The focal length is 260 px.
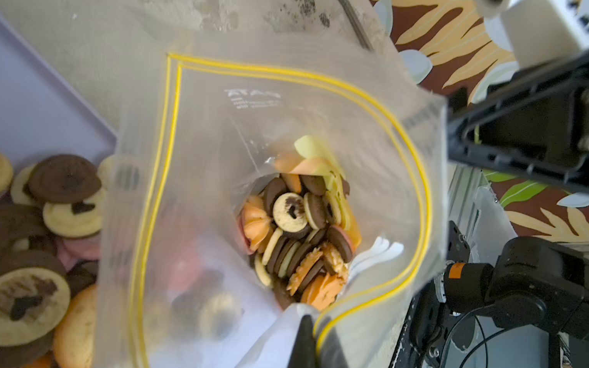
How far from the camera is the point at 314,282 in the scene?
19.2 cm

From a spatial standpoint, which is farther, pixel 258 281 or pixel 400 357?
pixel 400 357

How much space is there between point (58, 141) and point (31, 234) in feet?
0.193

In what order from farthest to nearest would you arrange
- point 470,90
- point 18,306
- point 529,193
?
point 529,193 > point 470,90 > point 18,306

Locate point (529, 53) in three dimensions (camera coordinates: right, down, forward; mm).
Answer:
(166, -87, 170)

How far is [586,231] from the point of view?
46.9 cm

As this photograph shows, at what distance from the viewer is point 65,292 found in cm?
13.5

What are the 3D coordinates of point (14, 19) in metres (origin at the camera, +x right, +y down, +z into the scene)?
(-0.175, -0.097, 0.178)

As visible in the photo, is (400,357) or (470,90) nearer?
(400,357)

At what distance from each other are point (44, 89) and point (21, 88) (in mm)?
10

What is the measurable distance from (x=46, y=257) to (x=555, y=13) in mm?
307

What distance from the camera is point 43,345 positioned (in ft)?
0.429

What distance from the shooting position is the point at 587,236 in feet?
1.549

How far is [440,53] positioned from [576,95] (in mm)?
419

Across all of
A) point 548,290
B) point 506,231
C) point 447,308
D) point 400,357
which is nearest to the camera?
point 548,290

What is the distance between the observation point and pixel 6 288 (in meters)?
0.126

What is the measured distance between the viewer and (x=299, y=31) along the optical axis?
0.317 metres

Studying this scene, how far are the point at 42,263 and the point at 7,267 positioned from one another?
11 millimetres

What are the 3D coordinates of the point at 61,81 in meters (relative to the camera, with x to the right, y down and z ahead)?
(-0.143, -0.060, 0.173)

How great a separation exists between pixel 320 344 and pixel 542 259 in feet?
1.038

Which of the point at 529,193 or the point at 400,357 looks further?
the point at 529,193

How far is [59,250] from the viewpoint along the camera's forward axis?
0.490ft

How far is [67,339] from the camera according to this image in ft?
0.442
